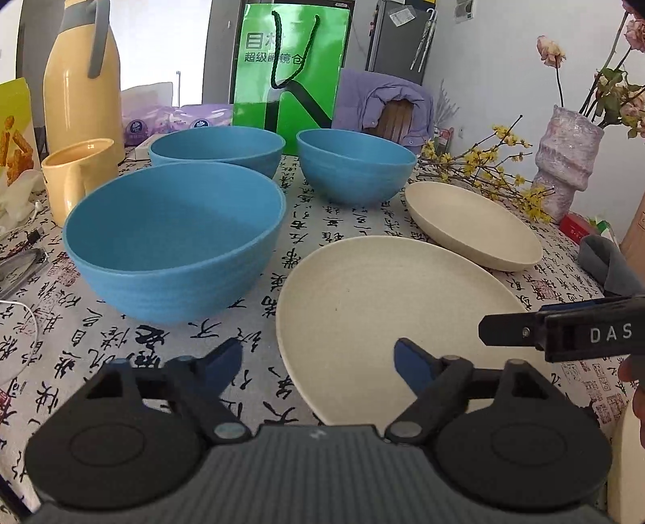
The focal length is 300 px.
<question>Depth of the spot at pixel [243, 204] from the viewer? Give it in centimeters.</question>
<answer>That's 22.5 cm.</answer>
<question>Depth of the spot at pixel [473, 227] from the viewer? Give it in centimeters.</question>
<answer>That's 36.7 cm.</answer>
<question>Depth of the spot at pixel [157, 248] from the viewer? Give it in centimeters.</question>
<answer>That's 21.9 cm.</answer>
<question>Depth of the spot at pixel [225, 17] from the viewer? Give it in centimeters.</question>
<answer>That's 201.0 cm.</answer>
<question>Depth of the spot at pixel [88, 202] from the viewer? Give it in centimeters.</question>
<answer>That's 16.1 cm.</answer>
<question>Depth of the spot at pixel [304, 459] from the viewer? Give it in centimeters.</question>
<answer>That's 5.0 cm.</answer>
